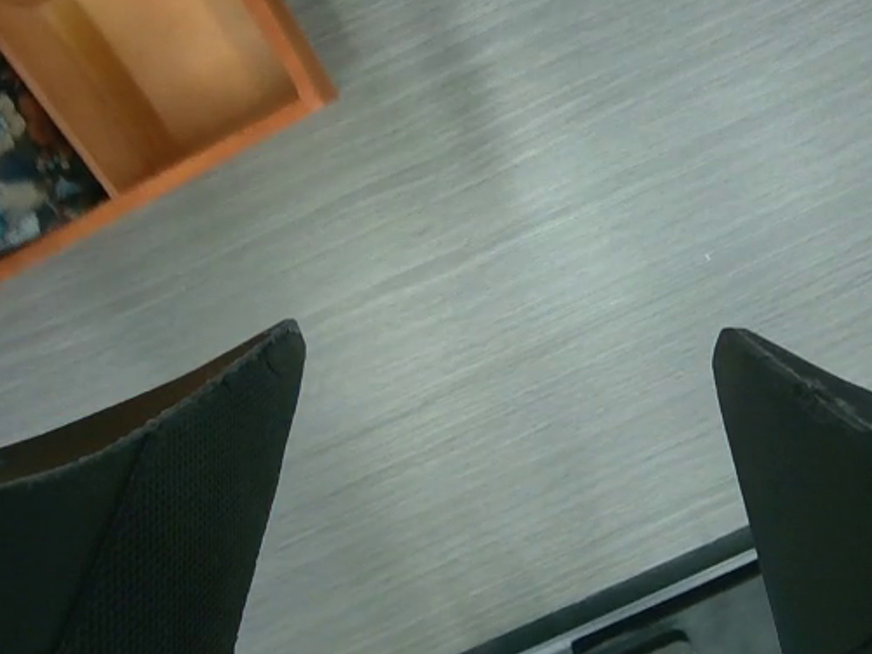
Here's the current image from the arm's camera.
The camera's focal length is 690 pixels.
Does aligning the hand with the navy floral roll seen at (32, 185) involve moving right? Nope
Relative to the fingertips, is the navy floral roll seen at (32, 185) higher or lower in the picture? Higher
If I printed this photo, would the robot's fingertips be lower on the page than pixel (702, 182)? Yep
